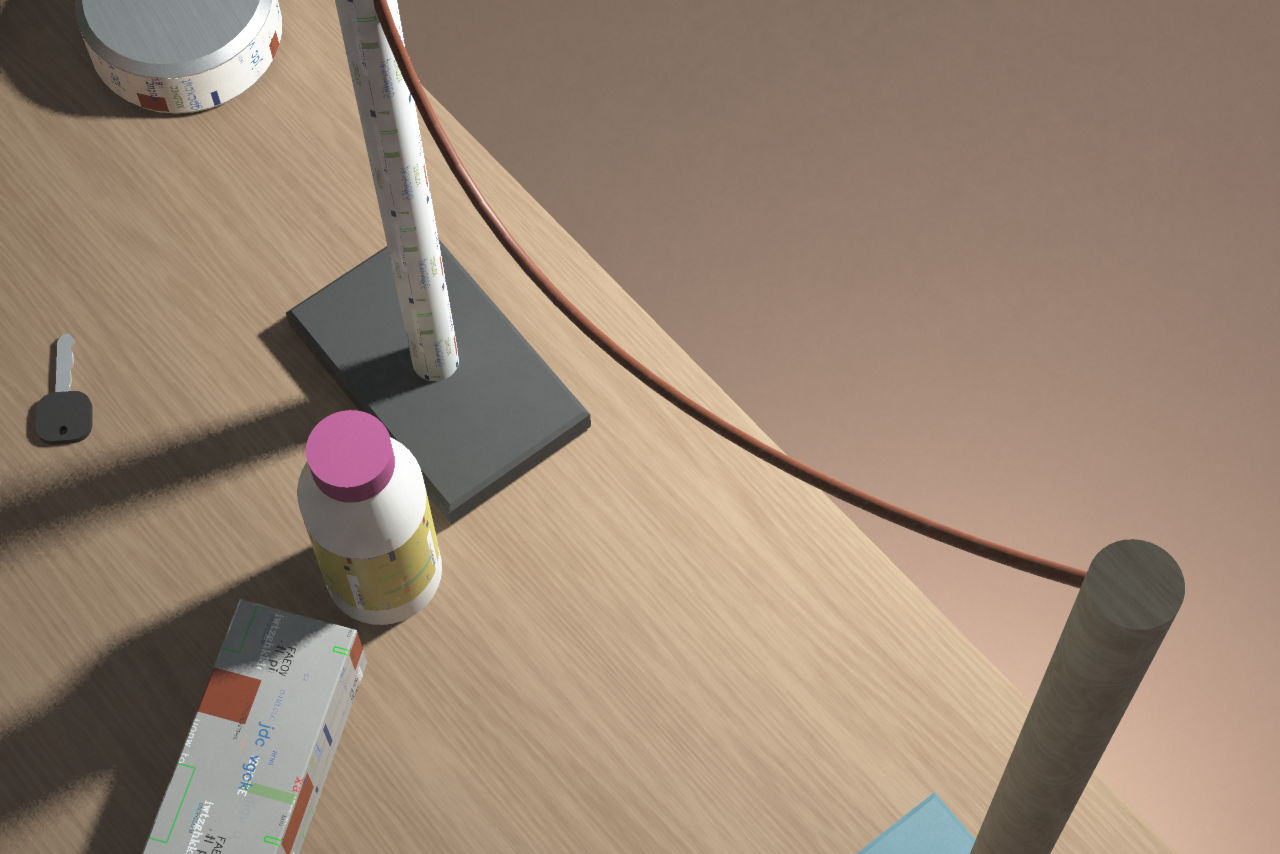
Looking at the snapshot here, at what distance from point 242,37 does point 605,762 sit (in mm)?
348

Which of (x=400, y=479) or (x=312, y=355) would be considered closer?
(x=400, y=479)

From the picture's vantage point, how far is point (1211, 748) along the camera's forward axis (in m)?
1.532

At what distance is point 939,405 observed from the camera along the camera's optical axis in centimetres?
164.5

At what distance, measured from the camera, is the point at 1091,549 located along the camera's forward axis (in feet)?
5.235

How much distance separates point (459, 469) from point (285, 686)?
0.116 meters

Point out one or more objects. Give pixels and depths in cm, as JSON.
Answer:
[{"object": "key", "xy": [64, 403], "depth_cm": 94.9}]

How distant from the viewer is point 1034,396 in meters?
1.648

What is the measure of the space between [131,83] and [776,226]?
783mm

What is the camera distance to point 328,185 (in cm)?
99.7

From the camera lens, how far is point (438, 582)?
0.914 m

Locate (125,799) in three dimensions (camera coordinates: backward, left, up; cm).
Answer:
(-87.9, 19.4, -14.0)

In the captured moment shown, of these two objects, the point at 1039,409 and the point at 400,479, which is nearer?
the point at 400,479

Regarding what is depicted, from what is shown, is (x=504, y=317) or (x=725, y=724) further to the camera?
(x=504, y=317)

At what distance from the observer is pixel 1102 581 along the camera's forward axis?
50.3 cm

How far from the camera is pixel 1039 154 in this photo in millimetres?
1736

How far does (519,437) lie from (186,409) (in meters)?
0.139

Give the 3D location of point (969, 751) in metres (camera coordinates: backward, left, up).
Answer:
(-0.883, -0.125, -0.123)
